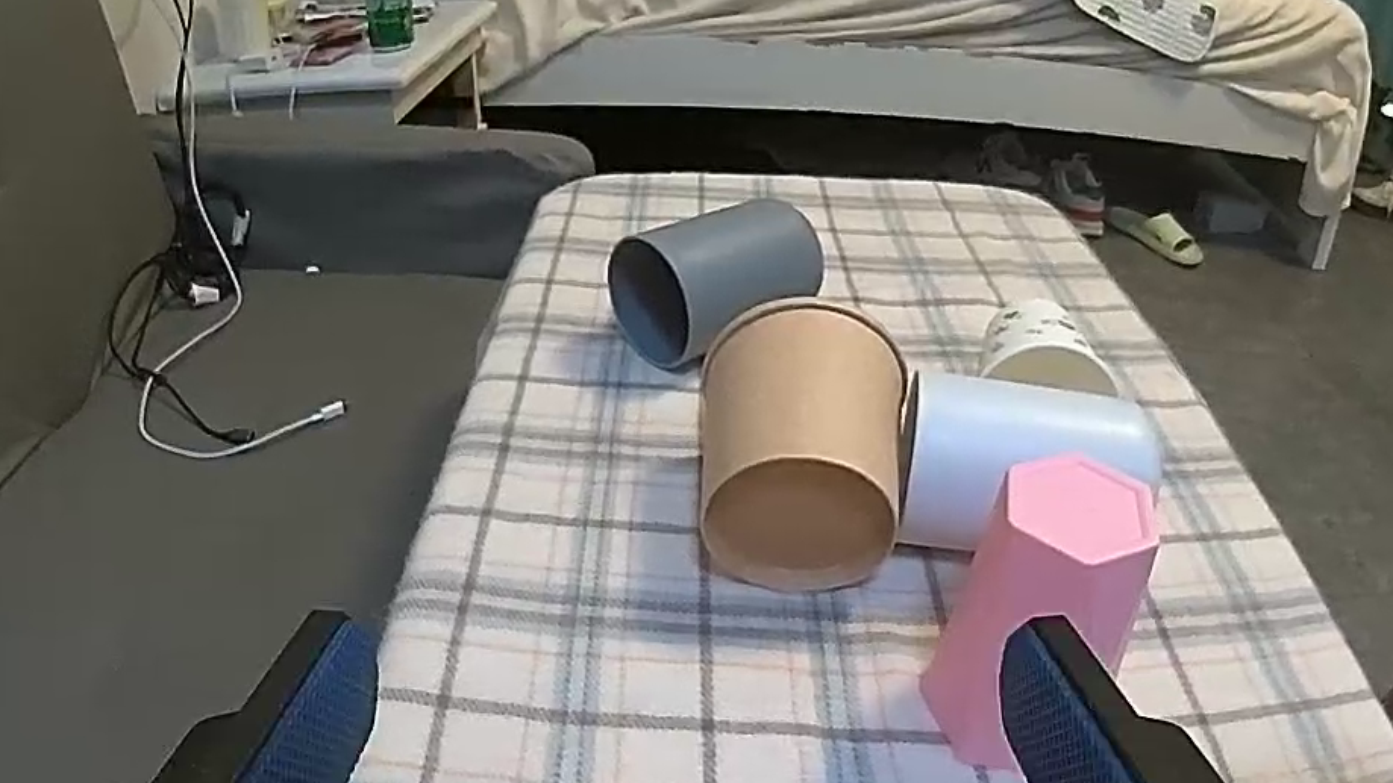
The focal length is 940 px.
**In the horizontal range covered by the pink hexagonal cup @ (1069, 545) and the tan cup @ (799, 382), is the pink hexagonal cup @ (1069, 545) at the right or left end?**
Right

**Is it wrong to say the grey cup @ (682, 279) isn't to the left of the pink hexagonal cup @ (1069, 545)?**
Yes

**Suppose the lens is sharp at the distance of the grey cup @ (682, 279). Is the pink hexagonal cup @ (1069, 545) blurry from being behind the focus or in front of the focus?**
In front of the focus

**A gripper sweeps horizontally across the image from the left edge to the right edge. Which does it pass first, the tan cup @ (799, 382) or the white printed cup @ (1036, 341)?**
The tan cup

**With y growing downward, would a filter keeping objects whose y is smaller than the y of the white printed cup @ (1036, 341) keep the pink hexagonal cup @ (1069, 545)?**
No

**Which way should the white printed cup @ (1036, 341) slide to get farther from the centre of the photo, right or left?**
Right

